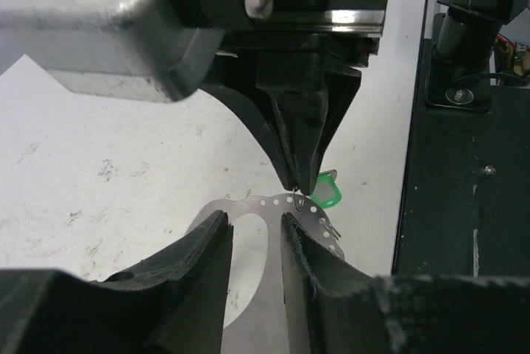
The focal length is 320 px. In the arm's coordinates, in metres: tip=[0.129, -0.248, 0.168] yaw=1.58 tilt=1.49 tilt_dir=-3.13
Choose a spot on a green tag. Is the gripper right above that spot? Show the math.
Green tag: at (325, 197)
Spot straight below the gripper: (283, 304)
Offset right in the picture ≈ 0.039 m
Offset up in the picture ≈ 0.050 m
Picture right, in the arm's axes = (cos(yaw), sin(yaw)) = (cos(1.58), sin(1.58)) = (-0.009, 1.000)
Picture up, in the arm's axes = (-sin(yaw), cos(yaw)) = (-1.000, -0.009)
Move = offset right * picture right + offset up * picture up = 0.039 * (-0.009, 1.000) + 0.050 * (-1.000, -0.009) = (-0.050, 0.039) m
New position = tip + move = (0.129, -0.248) + (-0.050, 0.039) = (0.079, -0.209) m
Length of the move = sqrt((-0.050)^2 + 0.039^2) = 0.063 m
Lined up (within 0.02 m)? 0.063 >= 0.02, so no
